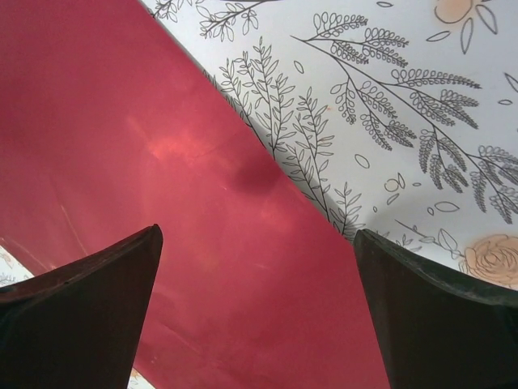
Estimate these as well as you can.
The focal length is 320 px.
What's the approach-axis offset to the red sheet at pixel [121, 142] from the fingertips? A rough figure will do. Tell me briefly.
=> 6 centimetres or so.
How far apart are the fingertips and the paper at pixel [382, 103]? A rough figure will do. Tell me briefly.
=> Around 8 centimetres, I'd say.
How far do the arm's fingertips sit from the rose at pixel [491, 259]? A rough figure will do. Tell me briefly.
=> About 10 centimetres straight-line.
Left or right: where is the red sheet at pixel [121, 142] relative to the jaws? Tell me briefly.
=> Left.
